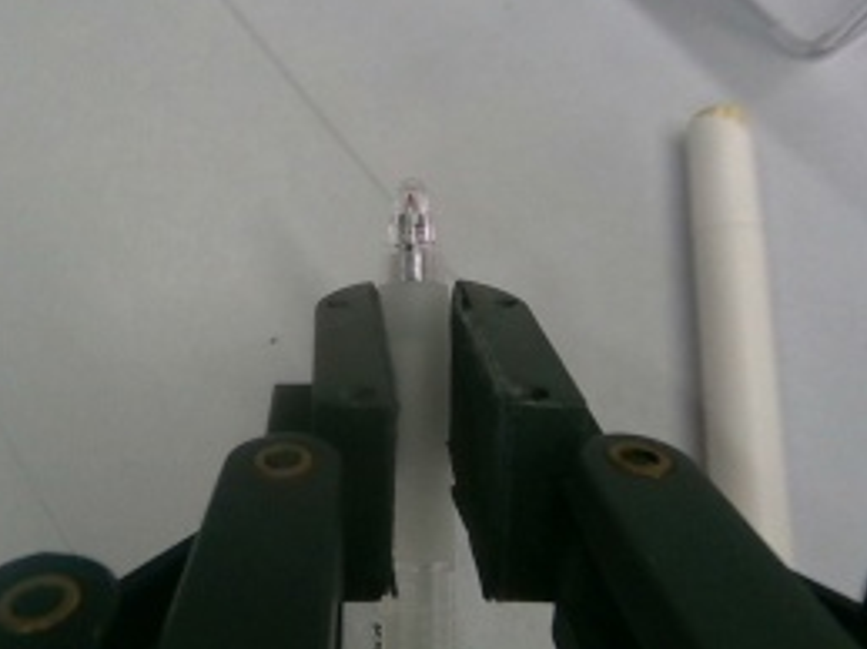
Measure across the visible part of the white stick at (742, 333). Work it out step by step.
Physical size ≈ 1.4 cm
Opposite edges: (699, 337), (773, 331)
Apparent size = √((773 − 699)² + (337 − 331)²) = 74 px
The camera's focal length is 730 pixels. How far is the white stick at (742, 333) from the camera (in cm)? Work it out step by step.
Depth = focal length × physical size ÷ apparent size = 730 × 1.4 ÷ 74 = 13.8 cm
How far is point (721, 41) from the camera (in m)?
0.17
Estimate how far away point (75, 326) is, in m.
0.15
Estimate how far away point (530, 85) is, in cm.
16.6
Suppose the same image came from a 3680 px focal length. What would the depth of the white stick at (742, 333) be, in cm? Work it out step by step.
Depth = focal length × physical size ÷ apparent size = 3680 × 1.4 ÷ 74 = 69.6 cm
